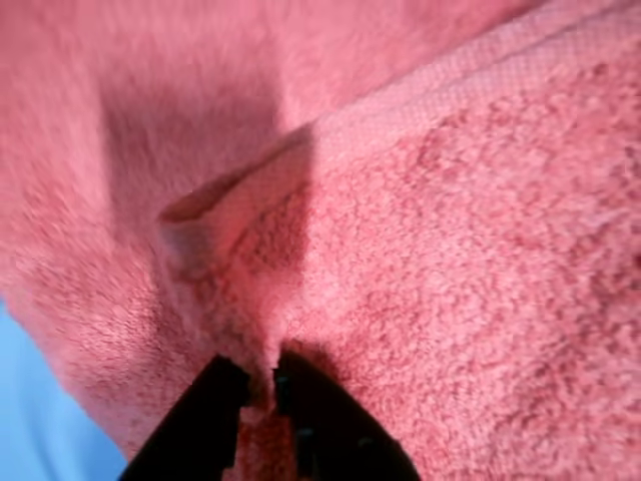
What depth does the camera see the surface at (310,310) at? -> ~0.128 m
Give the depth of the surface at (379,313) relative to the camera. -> ~0.128 m
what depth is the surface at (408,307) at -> ~0.127 m
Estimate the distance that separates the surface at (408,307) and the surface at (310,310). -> ~0.019 m
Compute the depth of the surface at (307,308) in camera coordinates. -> ~0.128 m
